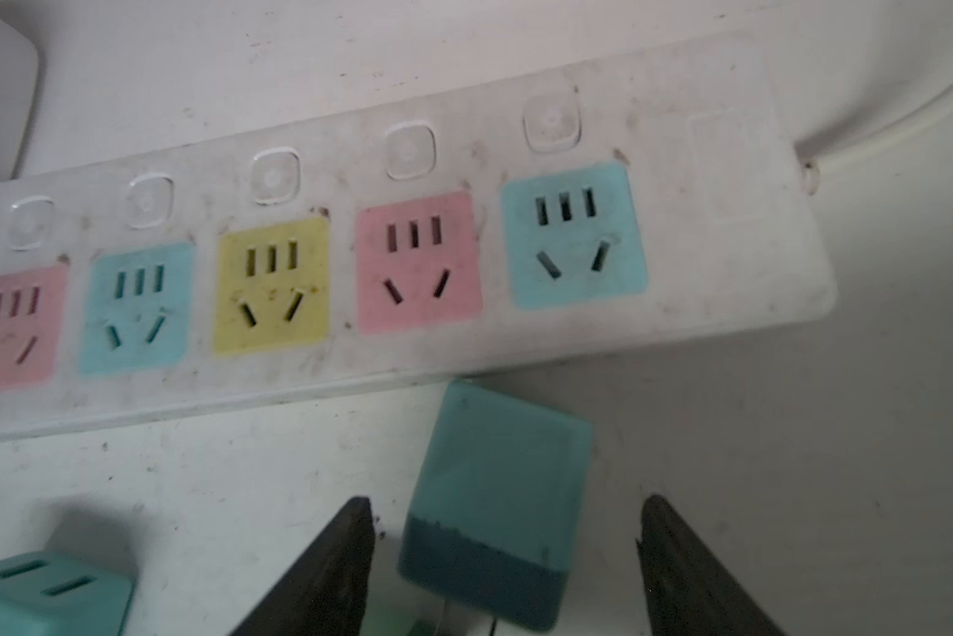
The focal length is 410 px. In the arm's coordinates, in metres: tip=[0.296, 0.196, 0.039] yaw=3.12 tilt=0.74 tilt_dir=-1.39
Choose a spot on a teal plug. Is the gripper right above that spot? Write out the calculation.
Teal plug: pixel (497, 505)
Going straight down, the gripper lands at: (506, 509)
Gap right in the image: about -0.002 m
Gap up in the image: about 0.001 m
Image right, in the arm's axes = (cos(yaw), sin(yaw)) = (cos(3.12), sin(3.12)) = (-1.000, 0.022)
Image up, in the arm's axes = (-sin(yaw), cos(yaw)) = (-0.022, -1.000)
Move = gap right * image right + gap up * image up = -0.002 * (-1.000, 0.022) + 0.001 * (-0.022, -1.000) = (0.002, -0.001) m
Target = tip + move = (0.296, 0.196) + (0.002, -0.001) = (0.298, 0.195) m
Distance to move = sqrt(0.002^2 + (-0.001)^2) = 0.002 m
Lined up (within 0.02 m)? 0.002 < 0.02, so yes
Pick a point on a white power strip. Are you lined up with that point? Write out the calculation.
White power strip: pixel (741, 187)
Going straight down, the gripper lands at: (506, 509)
Gap right in the image: about 0.062 m
Gap up in the image: about 0.072 m
Image right, in the arm's axes = (cos(yaw), sin(yaw)) = (cos(3.12), sin(3.12)) = (-1.000, 0.022)
Image up, in the arm's axes = (-sin(yaw), cos(yaw)) = (-0.022, -1.000)
Move = gap right * image right + gap up * image up = 0.062 * (-1.000, 0.022) + 0.072 * (-0.022, -1.000) = (-0.064, -0.071) m
Target = tip + move = (0.296, 0.196) + (-0.064, -0.071) = (0.232, 0.125) m
Distance to move = sqrt((-0.064)^2 + (-0.071)^2) = 0.096 m
Lined up (within 0.02 m)? 0.096 >= 0.02, so no
